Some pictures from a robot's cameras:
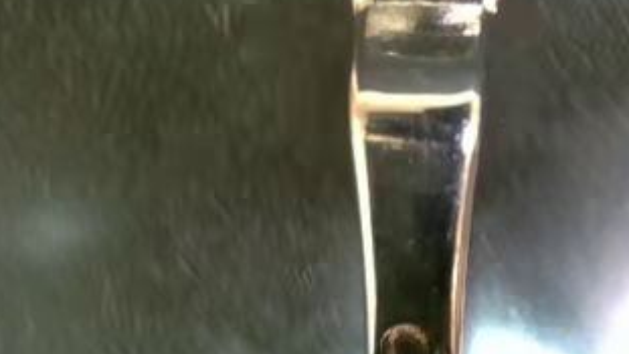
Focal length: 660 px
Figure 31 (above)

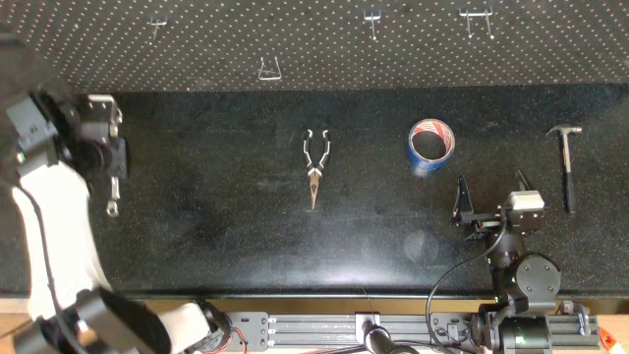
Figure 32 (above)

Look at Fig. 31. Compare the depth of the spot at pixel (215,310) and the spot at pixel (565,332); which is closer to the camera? That would be the spot at pixel (565,332).
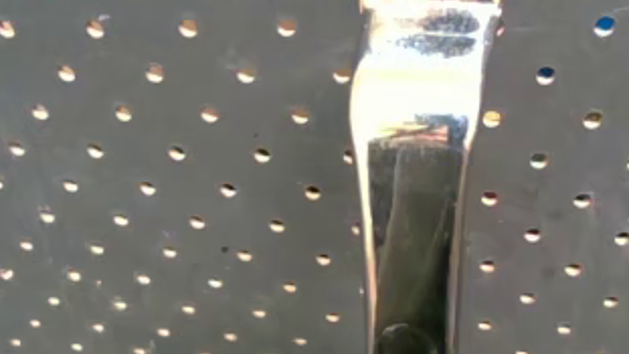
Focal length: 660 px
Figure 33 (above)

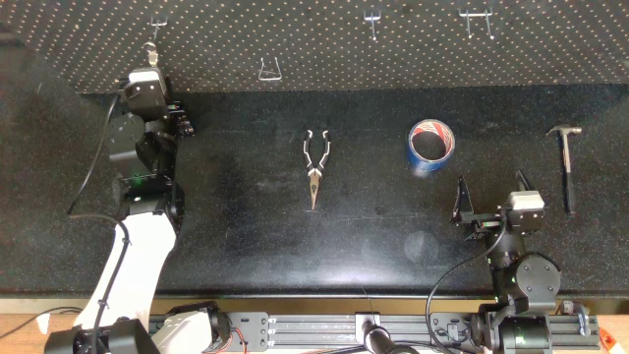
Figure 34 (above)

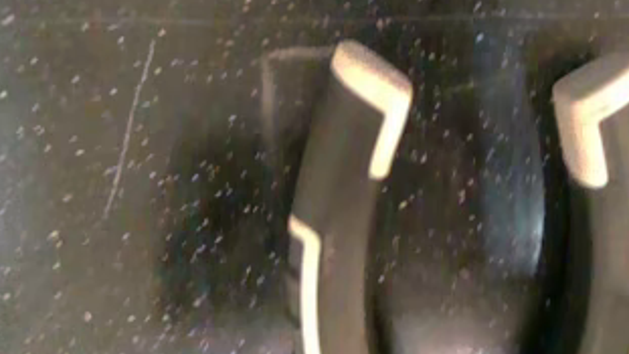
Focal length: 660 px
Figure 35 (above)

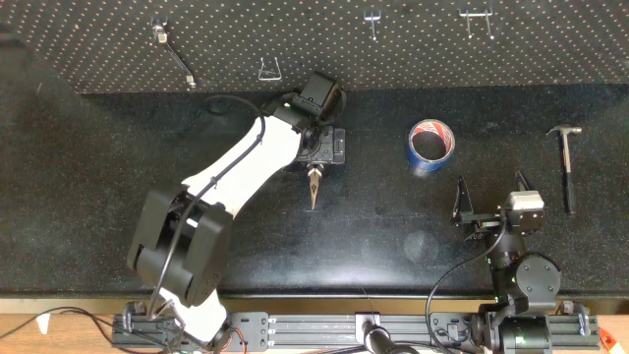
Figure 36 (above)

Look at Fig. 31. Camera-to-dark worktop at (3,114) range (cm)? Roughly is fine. About 26 centimeters from the camera.
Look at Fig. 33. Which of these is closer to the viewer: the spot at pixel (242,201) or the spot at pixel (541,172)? The spot at pixel (541,172) is closer.
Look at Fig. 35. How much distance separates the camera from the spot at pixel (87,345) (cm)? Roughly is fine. Looks like 12 centimeters.
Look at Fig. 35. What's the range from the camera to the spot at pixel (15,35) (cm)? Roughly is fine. Roughly 11 centimeters from the viewpoint.
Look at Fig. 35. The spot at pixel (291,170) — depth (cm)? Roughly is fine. About 11 centimeters from the camera.
